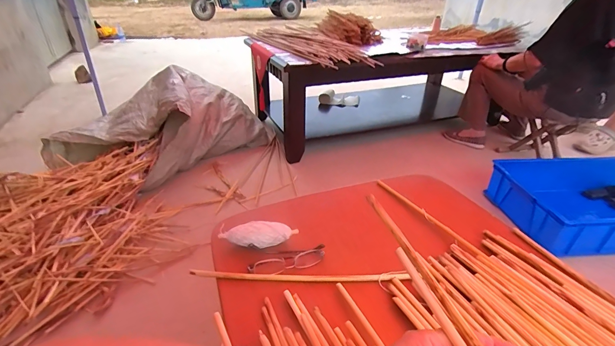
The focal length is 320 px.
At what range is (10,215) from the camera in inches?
40.36

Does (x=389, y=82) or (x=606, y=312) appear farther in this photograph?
(x=389, y=82)

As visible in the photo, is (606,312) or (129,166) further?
(129,166)

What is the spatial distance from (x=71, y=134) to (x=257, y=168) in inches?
31.92

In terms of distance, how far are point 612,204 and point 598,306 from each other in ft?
4.267

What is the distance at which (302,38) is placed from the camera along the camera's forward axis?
1.586 meters

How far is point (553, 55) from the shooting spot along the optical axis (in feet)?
4.605

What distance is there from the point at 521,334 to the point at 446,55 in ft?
5.126

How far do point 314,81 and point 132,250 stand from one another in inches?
38.82

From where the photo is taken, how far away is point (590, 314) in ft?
1.535

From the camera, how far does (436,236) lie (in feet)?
2.047

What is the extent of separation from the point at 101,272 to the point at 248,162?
2.645 ft

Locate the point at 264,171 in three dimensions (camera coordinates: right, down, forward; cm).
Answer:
(-20.8, -0.9, 155.8)

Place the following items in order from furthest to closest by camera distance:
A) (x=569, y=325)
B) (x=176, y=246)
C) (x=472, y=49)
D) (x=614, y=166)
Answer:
(x=472, y=49) → (x=614, y=166) → (x=176, y=246) → (x=569, y=325)

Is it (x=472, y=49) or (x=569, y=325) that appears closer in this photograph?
(x=569, y=325)

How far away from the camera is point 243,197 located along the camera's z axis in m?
1.368

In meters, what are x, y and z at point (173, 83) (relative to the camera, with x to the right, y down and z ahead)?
(-0.608, -0.406, 1.457)

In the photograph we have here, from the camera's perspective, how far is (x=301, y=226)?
0.642 m

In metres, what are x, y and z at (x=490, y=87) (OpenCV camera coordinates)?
(0.981, -0.456, 1.727)

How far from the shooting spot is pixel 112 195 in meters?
1.187

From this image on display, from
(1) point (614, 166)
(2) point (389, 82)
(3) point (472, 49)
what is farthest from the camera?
(2) point (389, 82)

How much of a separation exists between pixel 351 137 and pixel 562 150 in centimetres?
128.2

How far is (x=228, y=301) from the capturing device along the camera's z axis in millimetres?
491
